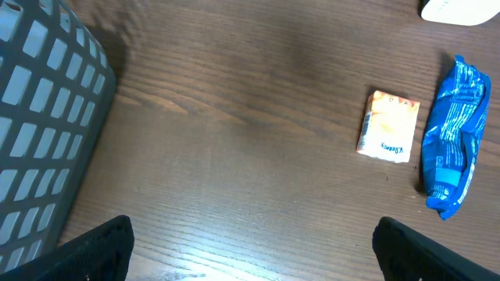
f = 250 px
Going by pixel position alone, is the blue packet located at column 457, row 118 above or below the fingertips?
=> above
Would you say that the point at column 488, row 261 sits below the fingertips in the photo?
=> yes
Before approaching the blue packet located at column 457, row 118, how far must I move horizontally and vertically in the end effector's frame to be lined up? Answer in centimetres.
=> 24.6 centimetres to the right, 3.5 centimetres down
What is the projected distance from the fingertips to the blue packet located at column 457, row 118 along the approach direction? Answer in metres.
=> about 0.212 metres
